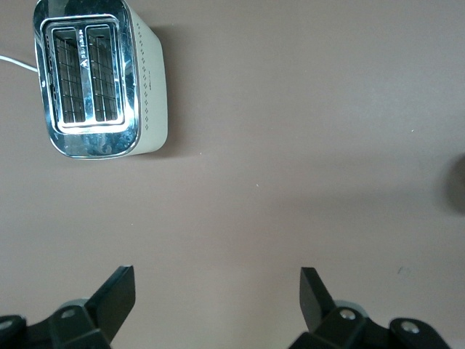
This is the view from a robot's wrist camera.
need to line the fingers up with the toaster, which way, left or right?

Left, judging by the image.

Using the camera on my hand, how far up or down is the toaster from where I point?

Should be 8.5in up.

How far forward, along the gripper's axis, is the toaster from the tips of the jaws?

Close to 12.1in.

